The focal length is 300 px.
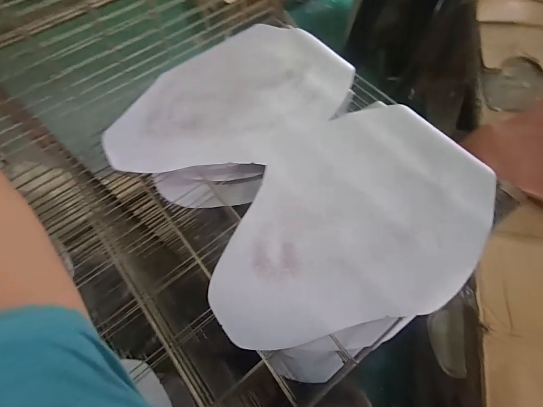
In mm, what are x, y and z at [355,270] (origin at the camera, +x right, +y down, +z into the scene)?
(131, 105, 467)

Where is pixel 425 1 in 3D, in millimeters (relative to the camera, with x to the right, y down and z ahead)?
(754, -987, 1460)

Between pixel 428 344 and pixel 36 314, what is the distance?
1202mm

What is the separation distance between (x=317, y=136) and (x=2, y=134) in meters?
0.57

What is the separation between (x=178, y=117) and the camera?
0.64 meters

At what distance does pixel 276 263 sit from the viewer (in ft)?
1.61

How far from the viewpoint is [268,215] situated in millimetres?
526

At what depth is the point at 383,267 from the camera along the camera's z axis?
1.536 ft

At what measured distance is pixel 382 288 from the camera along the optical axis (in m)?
0.46

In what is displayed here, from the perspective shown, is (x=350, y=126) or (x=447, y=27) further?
(x=447, y=27)

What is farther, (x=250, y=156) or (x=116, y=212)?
(x=116, y=212)

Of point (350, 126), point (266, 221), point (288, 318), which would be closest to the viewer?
point (288, 318)

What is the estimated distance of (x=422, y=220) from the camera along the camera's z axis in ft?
1.61

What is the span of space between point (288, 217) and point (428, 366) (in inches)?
36.71

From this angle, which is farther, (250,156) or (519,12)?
(519,12)

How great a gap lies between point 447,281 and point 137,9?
2.319ft

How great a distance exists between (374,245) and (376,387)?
3.328 feet

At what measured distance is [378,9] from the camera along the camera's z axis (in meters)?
1.60

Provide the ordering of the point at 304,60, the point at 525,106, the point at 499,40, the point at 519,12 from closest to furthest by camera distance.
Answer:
the point at 304,60, the point at 525,106, the point at 499,40, the point at 519,12

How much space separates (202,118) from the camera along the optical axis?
25.22 inches

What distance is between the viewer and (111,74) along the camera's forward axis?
61.3cm

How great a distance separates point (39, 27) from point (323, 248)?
21.86 inches

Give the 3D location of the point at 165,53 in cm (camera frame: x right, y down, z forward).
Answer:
(-22.0, -31.2, 64.4)
